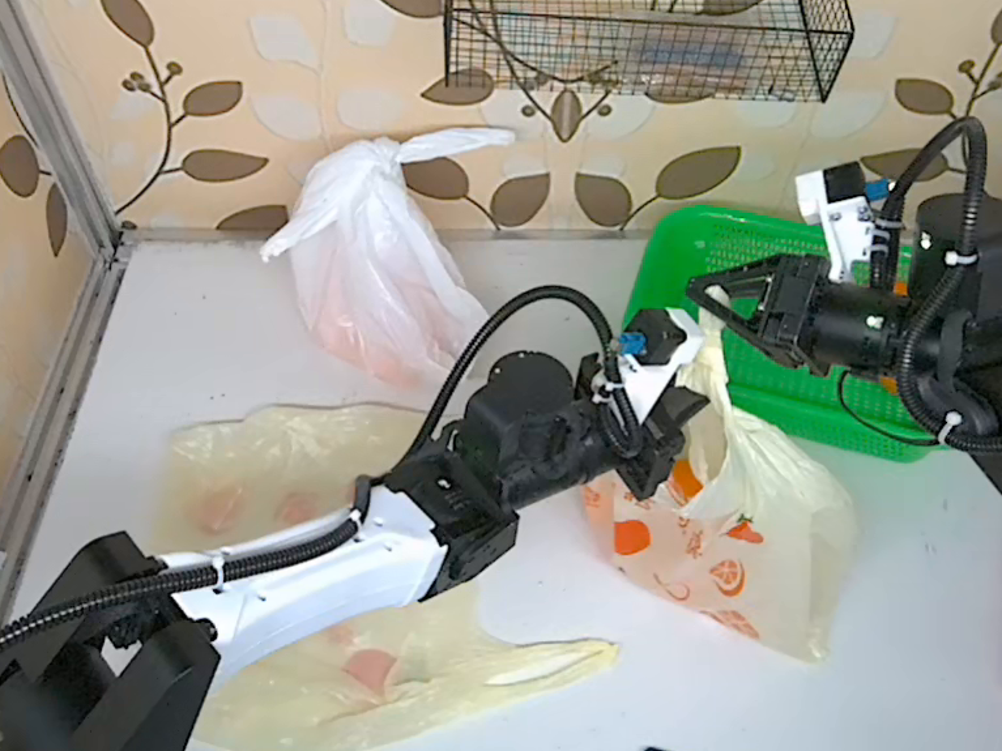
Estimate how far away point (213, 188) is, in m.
1.197
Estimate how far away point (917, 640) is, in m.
0.908
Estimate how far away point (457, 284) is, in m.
1.037
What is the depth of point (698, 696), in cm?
87.2
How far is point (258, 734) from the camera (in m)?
0.835
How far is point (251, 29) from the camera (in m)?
1.042
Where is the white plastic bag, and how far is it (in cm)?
(386, 295), 100.2 cm
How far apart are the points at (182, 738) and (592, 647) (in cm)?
49.1
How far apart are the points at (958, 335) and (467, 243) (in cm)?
74.1
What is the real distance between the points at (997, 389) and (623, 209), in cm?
72.7
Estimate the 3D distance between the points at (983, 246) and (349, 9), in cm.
70.6
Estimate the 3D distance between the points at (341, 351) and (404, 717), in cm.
40.4
